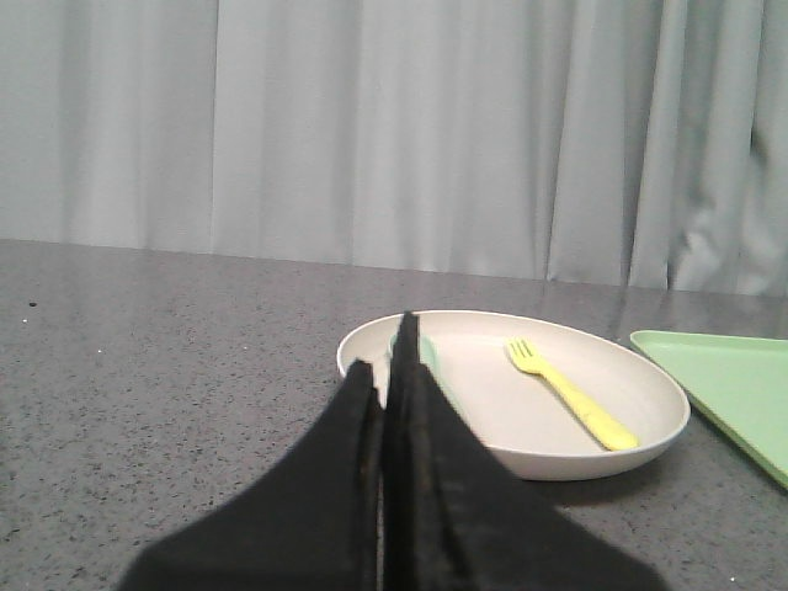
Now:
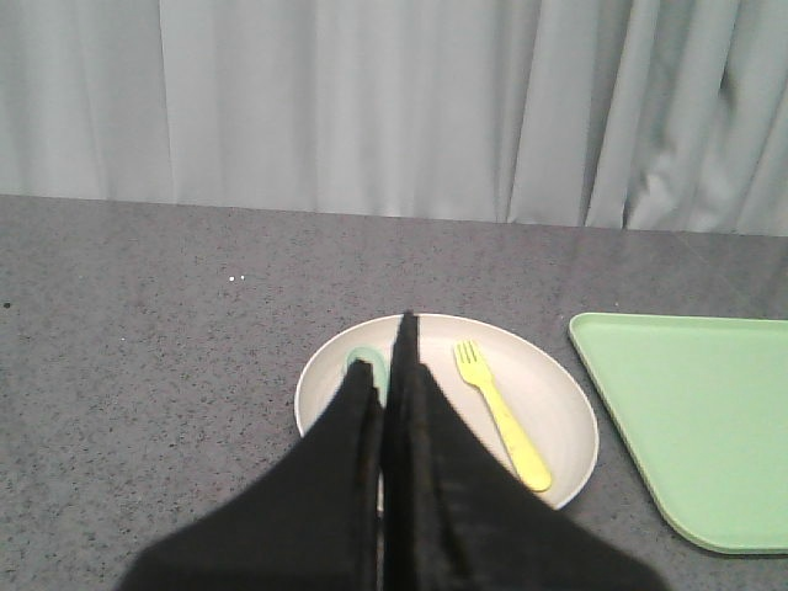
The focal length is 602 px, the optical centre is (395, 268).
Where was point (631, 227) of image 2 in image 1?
[676, 288]
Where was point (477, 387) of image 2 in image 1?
[536, 374]
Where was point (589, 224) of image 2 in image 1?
[632, 284]
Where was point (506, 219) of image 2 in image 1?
[545, 277]
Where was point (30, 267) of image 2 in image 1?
[61, 286]
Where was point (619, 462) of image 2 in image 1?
[714, 443]
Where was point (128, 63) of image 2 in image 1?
[183, 115]
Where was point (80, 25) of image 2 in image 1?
[143, 80]
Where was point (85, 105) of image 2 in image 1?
[137, 155]
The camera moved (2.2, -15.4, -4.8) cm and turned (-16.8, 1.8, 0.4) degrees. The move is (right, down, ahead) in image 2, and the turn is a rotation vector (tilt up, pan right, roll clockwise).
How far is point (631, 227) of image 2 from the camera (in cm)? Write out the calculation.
In image 1: (676, 288)
Lens distortion: small
Without the rotation = (676, 288) rotated by (16.8, -1.8, -0.4) degrees = (662, 107)
Parallax in y = 107 − 227 = -120 px
Pixels from centre = 107 − 268 = -161 px
Depth = (focal length × move down − pixels from centre × move ahead) / parallax = (602 × (-15.4) − (-161) × (-4.8)) / (-120) = (-9270.8 − 772.8) / (-120) = -10043.6 / (-120) = 83.7 cm
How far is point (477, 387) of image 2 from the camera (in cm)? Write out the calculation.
In image 1: (536, 374)
Lens distortion: small
Without the rotation = (536, 374) rotated by (16.8, -1.8, -0.4) degrees = (515, 195)
Parallax in y = 195 − 387 = -192 px
Pixels from centre = 195 − 268 = -73 px
Depth = (focal length × move down − pixels from centre × move ahead) / parallax = (602 × (-15.4) − (-73) × (-4.8)) / (-192) = (-9270.8 − 350.4) / (-192) = -9621.2 / (-192) = 50.1 cm
